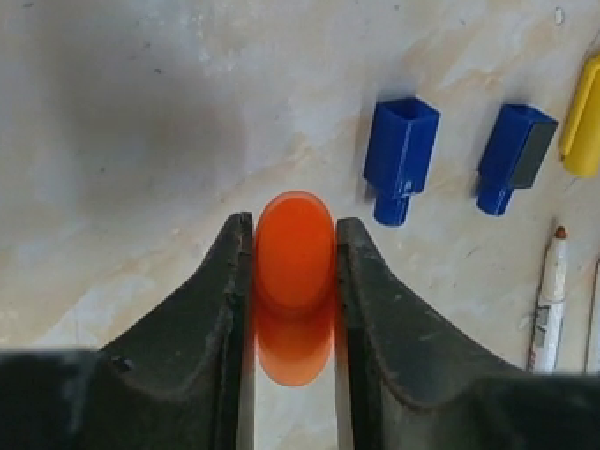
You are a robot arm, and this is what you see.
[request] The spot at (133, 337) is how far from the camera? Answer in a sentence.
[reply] It's about 8.7cm away.
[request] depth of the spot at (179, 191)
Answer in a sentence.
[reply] That's 15.8cm.
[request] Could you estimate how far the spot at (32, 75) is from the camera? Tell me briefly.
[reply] Around 12.6cm.
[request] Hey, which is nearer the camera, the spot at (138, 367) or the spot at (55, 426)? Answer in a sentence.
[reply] The closer one is the spot at (55, 426).
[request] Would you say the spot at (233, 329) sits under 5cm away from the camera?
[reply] no
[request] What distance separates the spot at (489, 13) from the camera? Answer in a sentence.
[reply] The camera is 17.5cm from the spot at (489, 13).
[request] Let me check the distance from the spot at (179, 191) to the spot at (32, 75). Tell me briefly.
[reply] approx 4.4cm
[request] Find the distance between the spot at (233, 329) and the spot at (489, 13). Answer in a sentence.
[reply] I'd say 12.2cm.
